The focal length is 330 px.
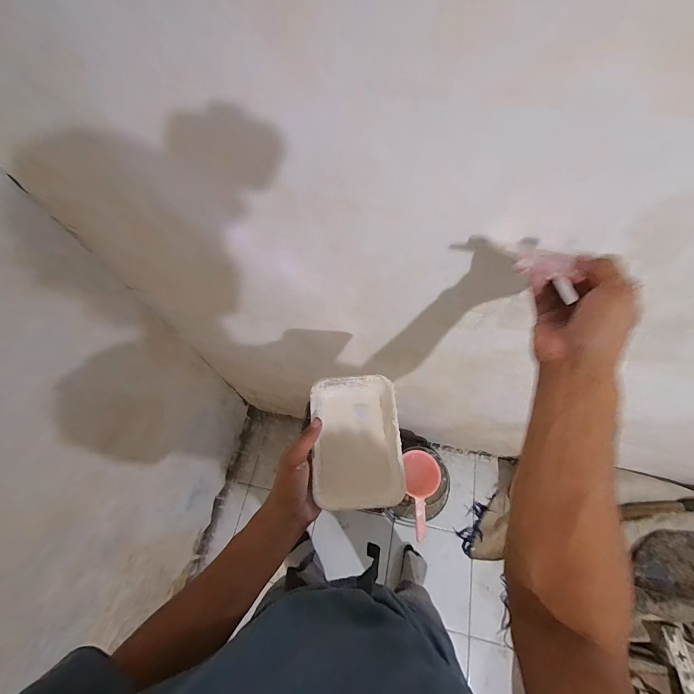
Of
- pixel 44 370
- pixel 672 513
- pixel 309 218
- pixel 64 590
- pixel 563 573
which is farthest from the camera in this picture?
pixel 672 513

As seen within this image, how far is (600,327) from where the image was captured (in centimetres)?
27.9

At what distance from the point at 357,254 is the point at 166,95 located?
261 millimetres

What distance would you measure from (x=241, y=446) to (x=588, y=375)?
136.9 centimetres

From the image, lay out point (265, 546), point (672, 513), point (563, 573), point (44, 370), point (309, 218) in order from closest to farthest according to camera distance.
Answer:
1. point (563, 573)
2. point (265, 546)
3. point (309, 218)
4. point (44, 370)
5. point (672, 513)

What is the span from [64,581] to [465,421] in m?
0.999

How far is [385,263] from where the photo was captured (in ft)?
1.534

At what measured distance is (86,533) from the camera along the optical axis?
0.706m

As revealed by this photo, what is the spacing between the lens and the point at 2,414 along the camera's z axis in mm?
540

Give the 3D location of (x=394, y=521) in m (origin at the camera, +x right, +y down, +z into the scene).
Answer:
(0.182, 0.663, 1.263)

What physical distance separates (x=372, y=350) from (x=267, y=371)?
356 millimetres

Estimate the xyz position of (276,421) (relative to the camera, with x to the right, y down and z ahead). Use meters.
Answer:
(-0.312, 0.328, 1.459)

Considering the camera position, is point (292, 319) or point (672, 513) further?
point (672, 513)

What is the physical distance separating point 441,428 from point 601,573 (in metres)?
0.770

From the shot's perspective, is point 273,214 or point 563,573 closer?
point 563,573

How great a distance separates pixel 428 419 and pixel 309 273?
65.4 cm

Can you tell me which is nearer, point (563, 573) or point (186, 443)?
point (563, 573)

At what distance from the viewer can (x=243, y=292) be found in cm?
65.6

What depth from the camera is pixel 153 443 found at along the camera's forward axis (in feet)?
2.899

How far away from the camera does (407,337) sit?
2.107 ft

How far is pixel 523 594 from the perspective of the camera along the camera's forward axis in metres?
0.300

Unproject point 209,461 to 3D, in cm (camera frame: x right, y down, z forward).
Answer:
(-48.1, 40.2, 116.0)

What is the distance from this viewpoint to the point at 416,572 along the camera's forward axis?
45.44 inches
